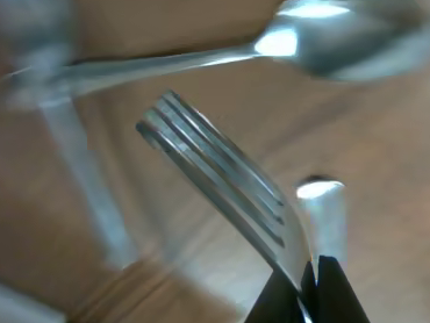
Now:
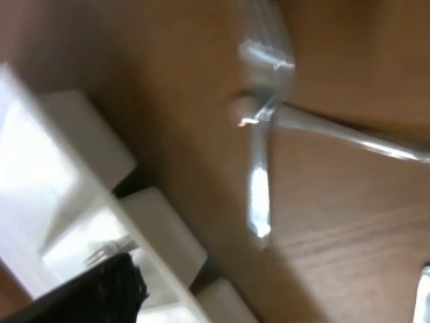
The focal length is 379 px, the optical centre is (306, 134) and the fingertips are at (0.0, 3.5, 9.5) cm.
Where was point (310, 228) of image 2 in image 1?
[177, 205]
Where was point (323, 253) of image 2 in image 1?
[202, 230]
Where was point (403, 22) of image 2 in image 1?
out of view
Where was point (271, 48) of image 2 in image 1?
out of view
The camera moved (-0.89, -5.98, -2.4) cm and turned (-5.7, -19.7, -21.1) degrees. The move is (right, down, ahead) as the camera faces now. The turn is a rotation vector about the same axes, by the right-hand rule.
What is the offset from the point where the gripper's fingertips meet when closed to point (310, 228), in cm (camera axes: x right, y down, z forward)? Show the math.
Same point in image 1: (177, 205)
Lens distortion: small
With the camera's turn undone = (177, 205) rotated by (5.7, 19.7, 21.1) degrees = (301, 139)
Parallax in y = 139 - 228 = -89 px
Pixels from centre = 139 - 134 = 5 px
Depth = (focal length · move down - pixels from centre · move ahead) / parallax = (379 · (-5.98) - 5 · (-2.4)) / (-89) = (-2266.42 - (-12)) / (-89) = -2254.42 / (-89) = 25.3 cm
Right of the camera = (x - centre x) · depth / focal length = (310 - 306) · 25.3 / 379 = 0.3 cm
Down from the camera = (y - centre y) · depth / focal length = (228 - 134) · 25.3 / 379 = 6.3 cm
Offset = (right, down, depth) - fingertips = (0.3, 6.3, 25.3) - (0.0, 3.5, 9.5) = (0.3, 2.8, 15.8) cm
Is that point where the fingertips would close? no
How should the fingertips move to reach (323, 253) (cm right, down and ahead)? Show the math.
Same point in image 1: (202, 230)
Lens distortion: small
With the camera's turn undone = (202, 230) rotated by (5.7, 19.7, 21.1) degrees = (314, 170)
Parallax in y = 170 - 253 = -83 px
Pixels from centre = 170 - 134 = 36 px
Depth = (focal length · move down - pixels from centre · move ahead) / parallax = (379 · (-5.98) - 36 · (-2.4)) / (-83) = (-2266.42 - (-86.4)) / (-83) = -2180.02 / (-83) = 26.3 cm
Right of the camera = (x - centre x) · depth / focal length = (323 - 306) · 26.3 / 379 = 1.2 cm
Down from the camera = (y - centre y) · depth / focal length = (253 - 134) · 26.3 / 379 = 8.3 cm
Offset = (right, down, depth) - fingertips = (1.2, 8.3, 26.3) - (0.0, 3.5, 9.5) = (1.2, 4.8, 16.8) cm
Is that point where the fingertips would close? no
